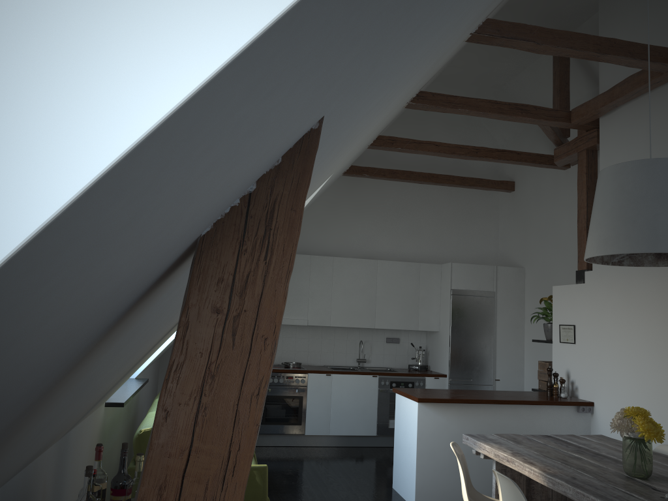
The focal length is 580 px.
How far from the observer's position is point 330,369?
7.32 metres

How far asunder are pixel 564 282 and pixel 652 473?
12.9 feet

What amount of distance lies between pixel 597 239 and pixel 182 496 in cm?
290

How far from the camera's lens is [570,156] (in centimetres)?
595

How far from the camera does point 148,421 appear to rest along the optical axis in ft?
12.9

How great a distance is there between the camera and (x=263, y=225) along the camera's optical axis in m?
0.89

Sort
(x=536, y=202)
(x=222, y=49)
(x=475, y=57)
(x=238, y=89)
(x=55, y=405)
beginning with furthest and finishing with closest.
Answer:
(x=536, y=202) → (x=475, y=57) → (x=55, y=405) → (x=238, y=89) → (x=222, y=49)

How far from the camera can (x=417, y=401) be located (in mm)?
4915

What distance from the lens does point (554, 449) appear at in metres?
3.73

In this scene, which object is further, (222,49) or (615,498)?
(615,498)

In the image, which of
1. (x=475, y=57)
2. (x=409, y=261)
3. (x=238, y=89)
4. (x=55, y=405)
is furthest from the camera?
(x=409, y=261)

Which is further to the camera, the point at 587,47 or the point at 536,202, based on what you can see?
the point at 536,202

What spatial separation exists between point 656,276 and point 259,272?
15.1 ft

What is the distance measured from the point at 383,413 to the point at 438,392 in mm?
1949

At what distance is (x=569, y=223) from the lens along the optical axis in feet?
22.6

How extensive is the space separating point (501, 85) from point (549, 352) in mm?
3545

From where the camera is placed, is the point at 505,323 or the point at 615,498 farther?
the point at 505,323

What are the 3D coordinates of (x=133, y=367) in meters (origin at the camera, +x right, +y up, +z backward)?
(-0.99, -0.58, -2.84)

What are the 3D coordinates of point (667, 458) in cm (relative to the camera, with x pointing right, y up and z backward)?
(207, -130, -360)

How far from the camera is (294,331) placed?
25.7ft

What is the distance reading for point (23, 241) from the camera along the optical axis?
310 millimetres

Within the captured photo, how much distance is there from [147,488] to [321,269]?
671cm

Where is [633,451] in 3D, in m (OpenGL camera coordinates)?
(1.58, -1.06, -3.06)
